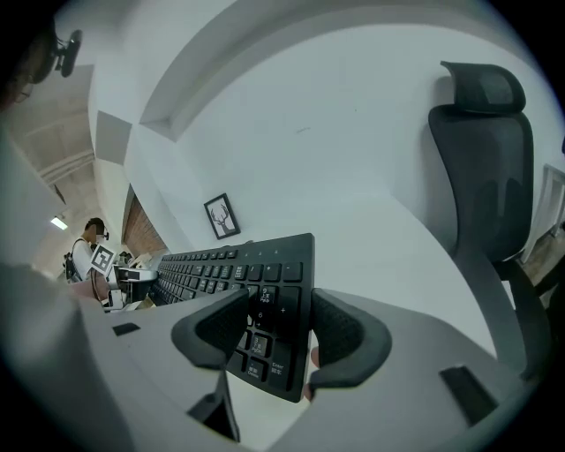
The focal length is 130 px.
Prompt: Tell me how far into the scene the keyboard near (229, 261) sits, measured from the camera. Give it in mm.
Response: 129 mm

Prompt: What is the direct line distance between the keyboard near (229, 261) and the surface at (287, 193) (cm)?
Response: 40.1 cm

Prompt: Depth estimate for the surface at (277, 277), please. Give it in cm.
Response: 10.5 cm

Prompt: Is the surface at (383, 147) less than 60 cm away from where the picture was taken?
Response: yes

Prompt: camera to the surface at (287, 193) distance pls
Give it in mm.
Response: 494 mm

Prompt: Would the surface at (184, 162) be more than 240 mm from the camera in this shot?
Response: yes

